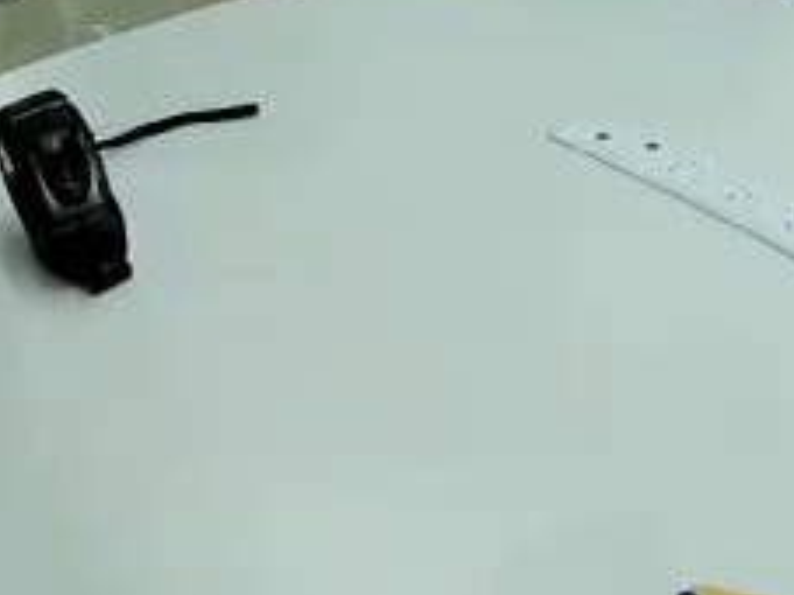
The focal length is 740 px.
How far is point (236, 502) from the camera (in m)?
0.258
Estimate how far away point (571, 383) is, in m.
0.287
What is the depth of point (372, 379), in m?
0.302
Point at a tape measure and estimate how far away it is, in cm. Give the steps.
Position in the image: (61, 194)
Endpoints: (26, 100), (96, 287)
Size in pixels = √((96 - 26)² + (287 - 100)²) = 200 px
Actual size ≈ 10.2 cm
Distance = focal length × actual size / size in pixels = 740 × 10.2 / 200 = 37.7 cm
